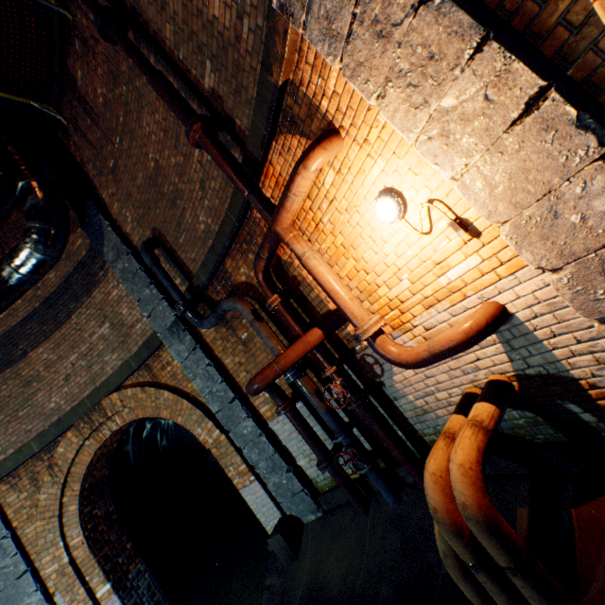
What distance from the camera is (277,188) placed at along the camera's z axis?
3.62 meters

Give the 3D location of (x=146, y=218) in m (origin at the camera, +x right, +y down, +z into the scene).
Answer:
(-2.96, -1.58, 5.71)

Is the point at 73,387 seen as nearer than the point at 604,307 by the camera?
No

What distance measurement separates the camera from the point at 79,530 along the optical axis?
20.3ft

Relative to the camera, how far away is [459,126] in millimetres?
1734

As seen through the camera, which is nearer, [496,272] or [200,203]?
[496,272]

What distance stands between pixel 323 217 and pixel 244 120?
4.85 feet

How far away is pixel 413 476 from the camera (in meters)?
3.66

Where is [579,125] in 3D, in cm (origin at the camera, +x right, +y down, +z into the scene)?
(125, -80, 136)

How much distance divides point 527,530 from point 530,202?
2786 mm

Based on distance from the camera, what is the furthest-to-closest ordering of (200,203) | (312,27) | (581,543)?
(200,203)
(581,543)
(312,27)

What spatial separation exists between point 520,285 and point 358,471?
10.4 feet

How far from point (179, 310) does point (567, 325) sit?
16.0 ft

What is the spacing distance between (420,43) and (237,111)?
2.42 m

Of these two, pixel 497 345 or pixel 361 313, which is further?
pixel 361 313

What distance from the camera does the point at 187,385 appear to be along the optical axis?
6047mm

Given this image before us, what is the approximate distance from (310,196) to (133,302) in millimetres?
4837

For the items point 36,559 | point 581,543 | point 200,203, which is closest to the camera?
point 581,543

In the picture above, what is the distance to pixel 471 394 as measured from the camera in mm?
2895

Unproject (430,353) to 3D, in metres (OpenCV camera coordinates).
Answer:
(1.11, 0.44, 2.62)

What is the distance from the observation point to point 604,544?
2.15m

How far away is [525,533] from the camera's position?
103 inches

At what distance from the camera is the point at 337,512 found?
479 centimetres
